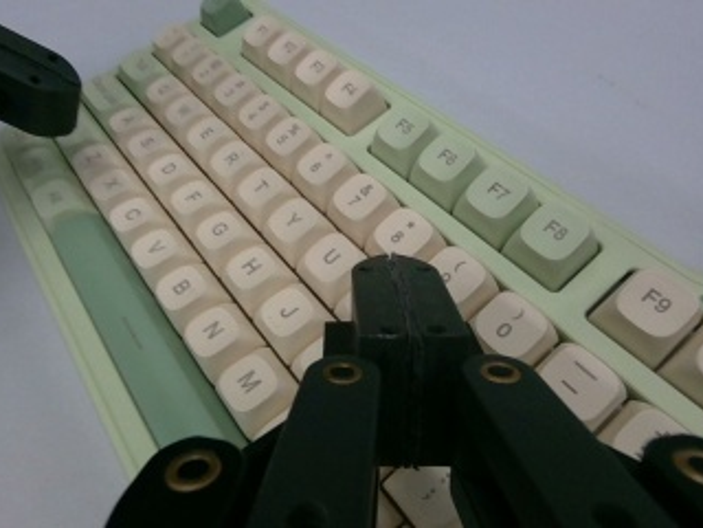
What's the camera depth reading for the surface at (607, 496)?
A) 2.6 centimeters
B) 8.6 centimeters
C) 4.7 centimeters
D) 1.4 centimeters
C)

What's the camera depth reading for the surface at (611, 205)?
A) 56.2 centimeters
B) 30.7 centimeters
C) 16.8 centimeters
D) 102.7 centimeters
C)

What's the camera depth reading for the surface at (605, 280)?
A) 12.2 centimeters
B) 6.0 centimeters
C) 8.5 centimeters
A)

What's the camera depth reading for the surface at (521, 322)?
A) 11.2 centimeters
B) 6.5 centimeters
A)

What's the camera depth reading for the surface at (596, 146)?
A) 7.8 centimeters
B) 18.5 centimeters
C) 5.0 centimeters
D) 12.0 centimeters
B)

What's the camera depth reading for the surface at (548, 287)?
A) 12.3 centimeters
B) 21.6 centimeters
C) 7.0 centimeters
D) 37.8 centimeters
A)

